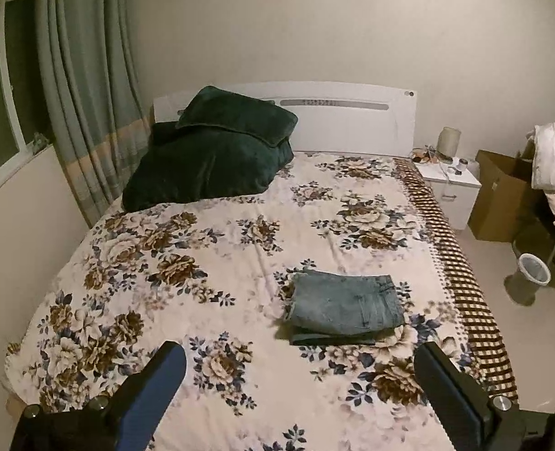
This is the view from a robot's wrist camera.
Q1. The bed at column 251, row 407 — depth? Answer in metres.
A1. 0.580 m

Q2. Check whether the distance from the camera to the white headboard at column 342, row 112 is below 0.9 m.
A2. no

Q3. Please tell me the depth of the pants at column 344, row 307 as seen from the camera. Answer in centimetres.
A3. 72.7 cm

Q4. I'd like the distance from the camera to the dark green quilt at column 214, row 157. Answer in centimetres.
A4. 137.0 cm

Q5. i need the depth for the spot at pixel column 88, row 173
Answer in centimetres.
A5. 134.4 cm

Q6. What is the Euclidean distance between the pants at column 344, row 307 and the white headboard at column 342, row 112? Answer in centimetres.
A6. 137.2 cm

